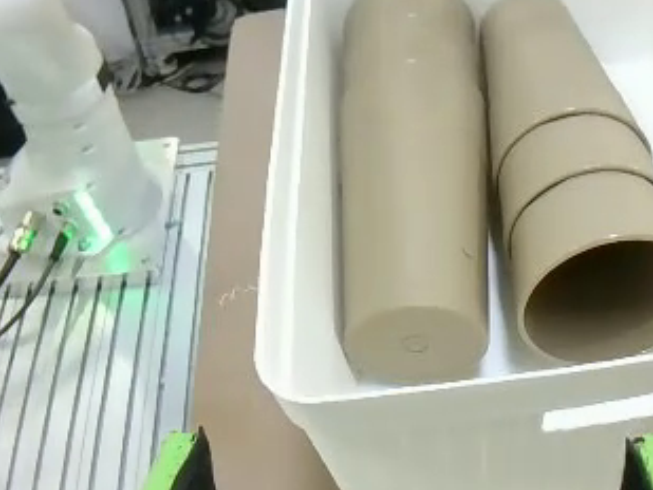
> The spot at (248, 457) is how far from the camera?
approximately 538 mm
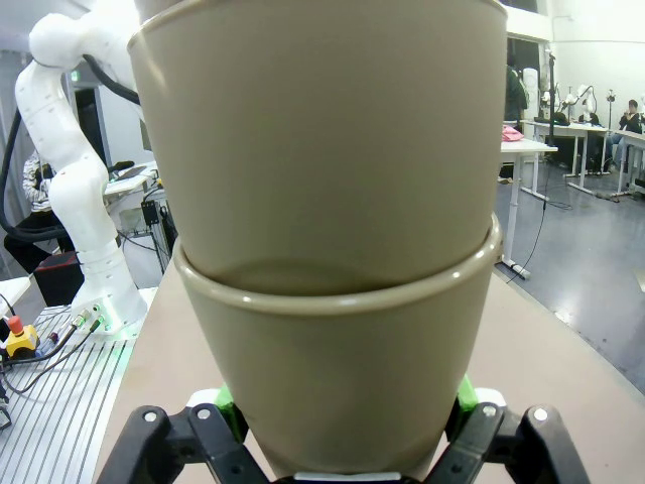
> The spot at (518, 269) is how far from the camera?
approximately 2169 mm
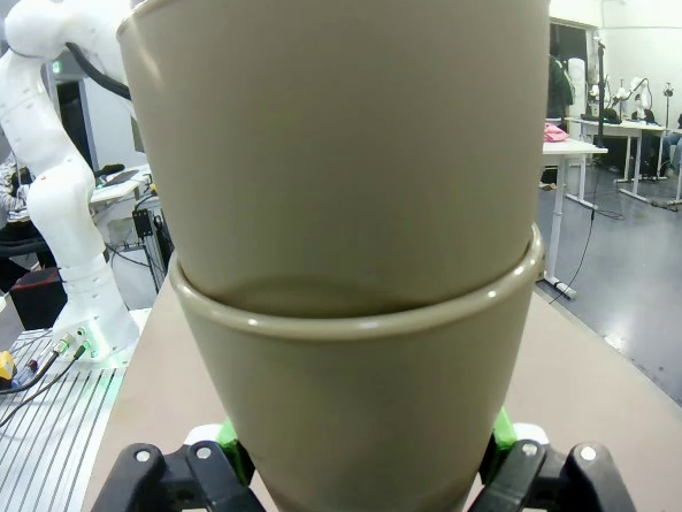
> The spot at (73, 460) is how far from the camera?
approximately 506 mm
